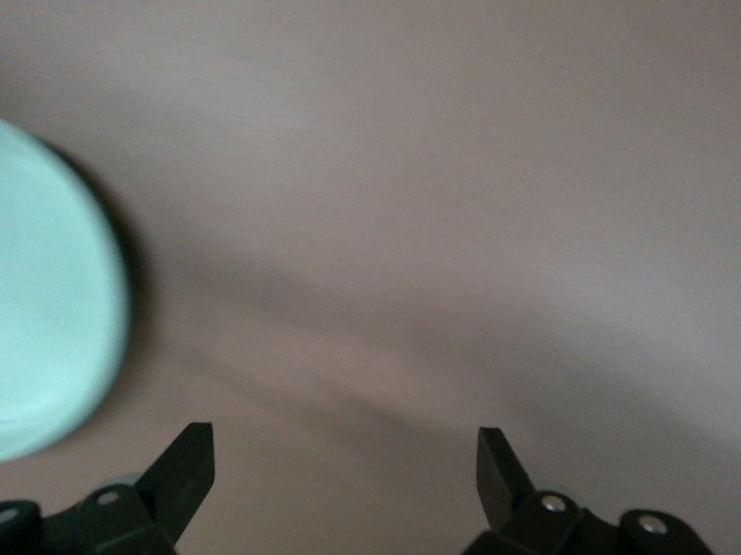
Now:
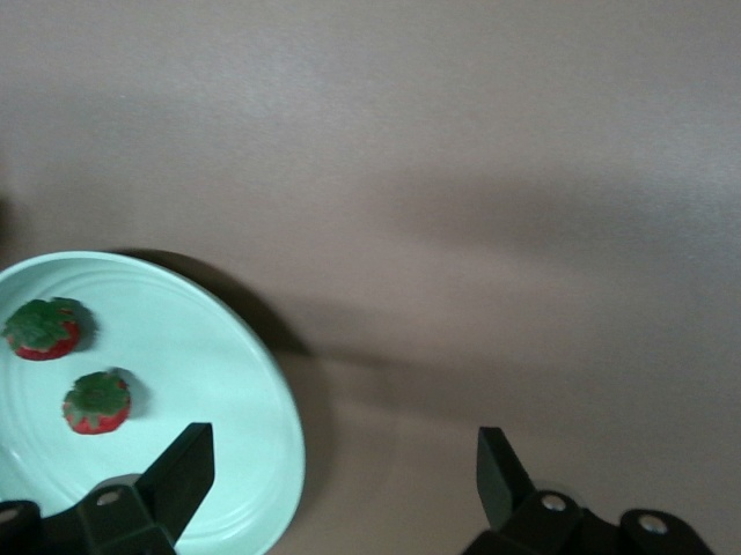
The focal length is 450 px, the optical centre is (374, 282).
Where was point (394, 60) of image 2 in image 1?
[283, 55]
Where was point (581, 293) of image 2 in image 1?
[379, 276]
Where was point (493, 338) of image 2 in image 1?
[305, 295]
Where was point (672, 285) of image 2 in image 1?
[445, 287]
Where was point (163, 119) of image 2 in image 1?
[85, 35]
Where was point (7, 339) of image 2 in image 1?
out of view
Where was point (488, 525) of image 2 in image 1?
on the gripper
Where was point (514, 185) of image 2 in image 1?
[348, 177]
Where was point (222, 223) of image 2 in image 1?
[108, 136]
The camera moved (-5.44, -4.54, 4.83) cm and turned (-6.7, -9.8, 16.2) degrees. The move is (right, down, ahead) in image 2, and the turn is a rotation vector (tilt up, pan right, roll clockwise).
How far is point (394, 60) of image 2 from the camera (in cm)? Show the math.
In image 1: (283, 55)
Lens distortion: small
Corrected for the turn = (283, 55) rotated by (6.7, 9.8, -16.2) degrees = (288, 20)
Parallax in x = 288 - 394 = -106 px
Pixels from centre = 288 - 374 = -86 px
Depth = (focal length * move right - pixels from centre * move ahead) / parallax = (450 * (-5.44) - (-86) * 4.83) / (-106) = (-2448 - (-415.38)) / (-106) = -2032.62 / (-106) = 19.2 cm
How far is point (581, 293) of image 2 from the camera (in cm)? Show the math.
In image 1: (379, 276)
Lens distortion: small
Corrected for the turn = (379, 276) rotated by (6.7, 9.8, -16.2) degrees = (447, 211)
Parallax in x = 447 - 581 = -134 px
Pixels from centre = 447 - 374 = 73 px
Depth = (focal length * move right - pixels from centre * move ahead) / parallax = (450 * (-5.44) - 73 * 4.83) / (-134) = (-2448 - 352.59) / (-134) = -2800.59 / (-134) = 20.9 cm
